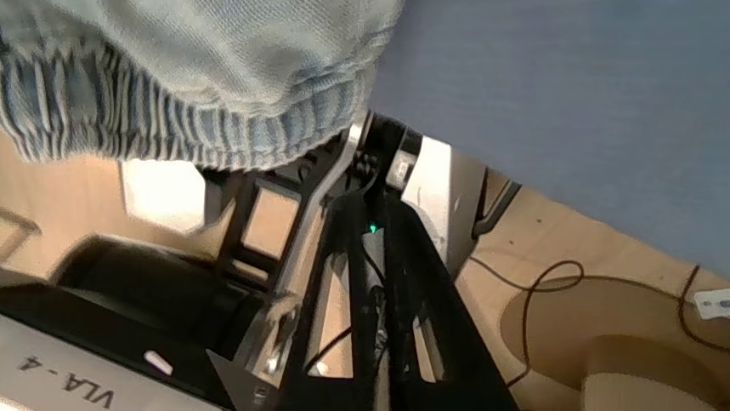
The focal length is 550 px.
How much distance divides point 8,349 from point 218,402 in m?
0.13

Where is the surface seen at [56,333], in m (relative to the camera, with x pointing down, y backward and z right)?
(0.083, -0.334, -0.199)

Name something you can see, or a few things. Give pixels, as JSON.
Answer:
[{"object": "waistband", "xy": [158, 128]}]

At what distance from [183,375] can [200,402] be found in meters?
0.02

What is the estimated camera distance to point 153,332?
1.213ft

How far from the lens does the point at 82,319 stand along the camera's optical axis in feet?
1.16

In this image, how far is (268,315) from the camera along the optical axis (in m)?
0.46

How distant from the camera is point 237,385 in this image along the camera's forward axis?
358mm

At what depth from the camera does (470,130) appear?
0.670ft

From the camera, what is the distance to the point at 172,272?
44.8 centimetres

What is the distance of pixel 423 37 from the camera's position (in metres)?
0.18

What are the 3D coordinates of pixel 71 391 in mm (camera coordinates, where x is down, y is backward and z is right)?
(111, -308, -174)

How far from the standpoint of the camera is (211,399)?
0.34 meters

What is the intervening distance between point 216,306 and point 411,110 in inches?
11.49
